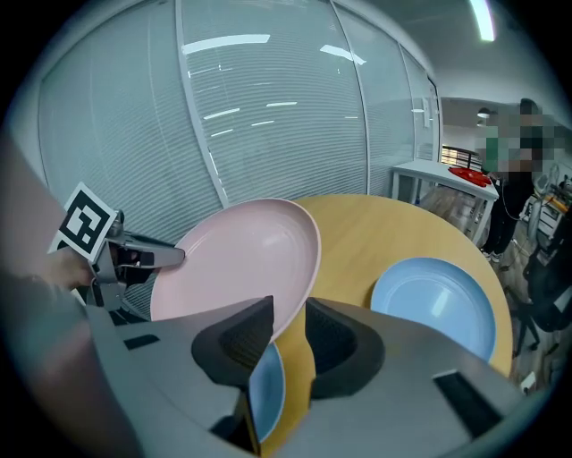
The estimated depth of the spot at pixel (223,154) from the camera is 0.578 m.
The camera is separated from the pink plate @ (242,260) by 0.166 m.
Taking the spot at pixel (358,293) as the reference, the spot at pixel (184,214) is farther away by 0.369 m.
Depth-wise, of the spot at pixel (197,242) and the spot at pixel (246,134), the nearer is the spot at pixel (197,242).
In this image, the depth of the spot at pixel (360,132) is roughly 0.841 m.
The spot at pixel (187,309) lies at roughly 0.134 m from the camera.
